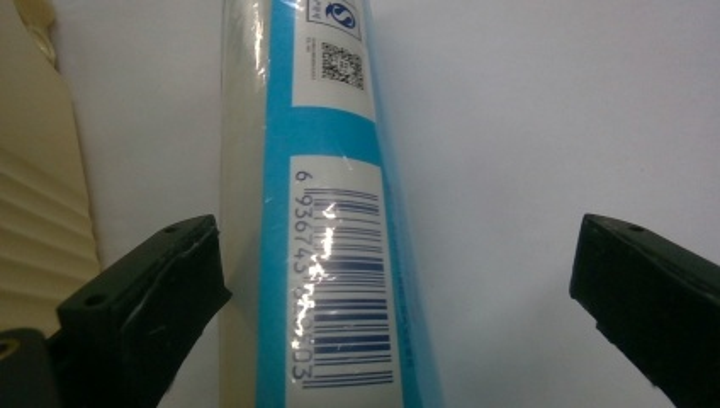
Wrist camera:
> camera to the roll near x=331, y=221 distance pls
A) 9.2 centimetres
B) 5.0 centimetres
A
> how far away is the spot at x=4, y=126 from the camera in this shot
A) 23.4 centimetres
B) 50.1 centimetres
C) 10.9 centimetres
C
> What distance is the spot at x=318, y=233 from the camera at?
A) 16.2 centimetres
B) 9.1 centimetres
B
> At what distance from the camera does the spot at x=511, y=104 appear?
A) 55.2 centimetres
B) 17.2 centimetres
C) 9.6 centimetres
D) 30.8 centimetres
B
